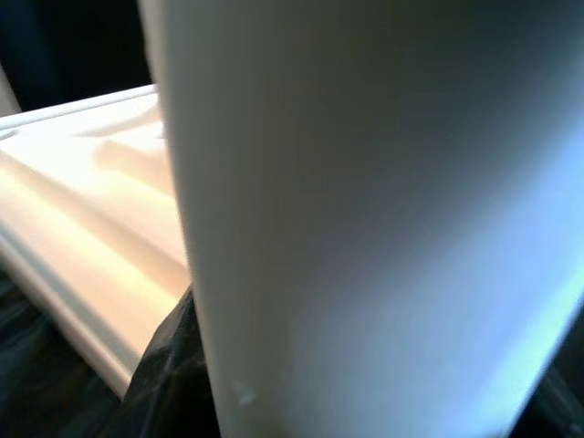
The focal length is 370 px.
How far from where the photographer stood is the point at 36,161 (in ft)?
0.925

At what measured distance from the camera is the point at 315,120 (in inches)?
1.77

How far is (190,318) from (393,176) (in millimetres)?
45

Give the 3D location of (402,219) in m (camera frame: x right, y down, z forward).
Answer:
(0.015, 0.001, 0.049)

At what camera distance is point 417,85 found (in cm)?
4.3

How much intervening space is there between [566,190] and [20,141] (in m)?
0.388

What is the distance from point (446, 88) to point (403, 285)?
1.06 inches

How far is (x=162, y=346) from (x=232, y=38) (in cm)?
5.2

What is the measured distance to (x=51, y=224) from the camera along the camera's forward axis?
0.197 m

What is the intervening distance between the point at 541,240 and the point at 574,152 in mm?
14

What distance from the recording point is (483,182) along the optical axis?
4.8 cm

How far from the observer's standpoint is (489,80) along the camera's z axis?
1.70 inches

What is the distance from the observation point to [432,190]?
0.157 ft

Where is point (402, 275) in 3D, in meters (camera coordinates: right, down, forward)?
(0.016, 0.009, 0.052)

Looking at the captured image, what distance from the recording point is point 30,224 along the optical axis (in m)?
0.196

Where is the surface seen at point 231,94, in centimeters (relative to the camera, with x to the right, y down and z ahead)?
(-0.8, -1.5, 4.5)

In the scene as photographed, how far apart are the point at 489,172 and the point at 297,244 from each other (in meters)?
0.027

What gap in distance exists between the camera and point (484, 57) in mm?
42
